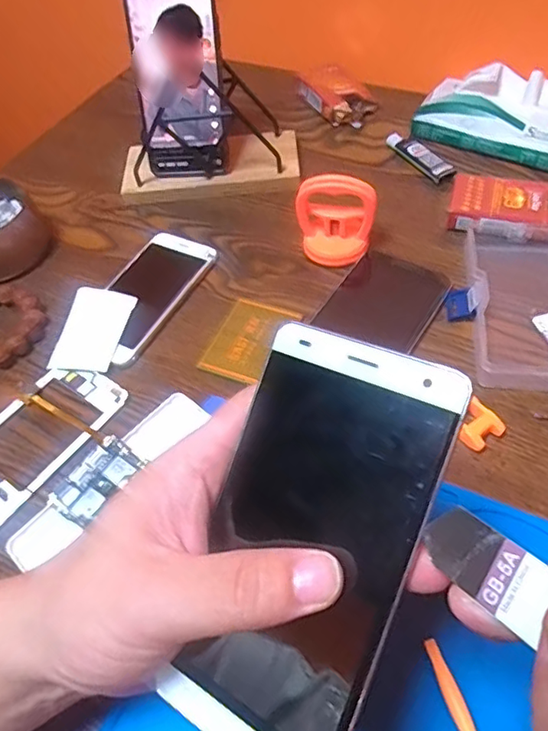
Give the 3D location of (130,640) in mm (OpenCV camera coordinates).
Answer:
(-44, 83, 167)

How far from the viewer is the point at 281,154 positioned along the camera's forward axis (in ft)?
1.707

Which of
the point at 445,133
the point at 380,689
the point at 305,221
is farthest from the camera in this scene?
the point at 445,133

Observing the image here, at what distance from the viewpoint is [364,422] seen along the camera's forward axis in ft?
0.582

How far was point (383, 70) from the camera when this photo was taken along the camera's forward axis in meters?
0.657

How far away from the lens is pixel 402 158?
0.541 metres

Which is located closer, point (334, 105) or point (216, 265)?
point (216, 265)

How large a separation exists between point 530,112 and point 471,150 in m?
0.059

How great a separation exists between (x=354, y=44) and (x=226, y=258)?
0.354 metres

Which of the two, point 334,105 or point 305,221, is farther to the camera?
point 334,105

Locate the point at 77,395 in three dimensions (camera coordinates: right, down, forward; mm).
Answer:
(-144, 22, 404)

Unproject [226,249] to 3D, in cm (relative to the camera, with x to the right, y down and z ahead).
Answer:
(-4.1, -10.2, 48.6)

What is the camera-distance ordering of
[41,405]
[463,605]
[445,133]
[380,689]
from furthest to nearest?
[445,133] → [41,405] → [380,689] → [463,605]

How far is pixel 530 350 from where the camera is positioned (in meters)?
0.391

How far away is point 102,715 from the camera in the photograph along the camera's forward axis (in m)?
0.279

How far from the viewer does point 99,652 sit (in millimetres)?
171

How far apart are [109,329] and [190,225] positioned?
0.466 feet

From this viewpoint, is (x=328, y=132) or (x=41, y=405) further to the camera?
(x=328, y=132)

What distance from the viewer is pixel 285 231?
49.5cm

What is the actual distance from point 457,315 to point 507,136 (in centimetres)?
21.5

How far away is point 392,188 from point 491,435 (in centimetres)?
26.6

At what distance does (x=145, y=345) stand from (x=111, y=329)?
2.8cm

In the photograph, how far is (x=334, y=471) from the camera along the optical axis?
0.182 m
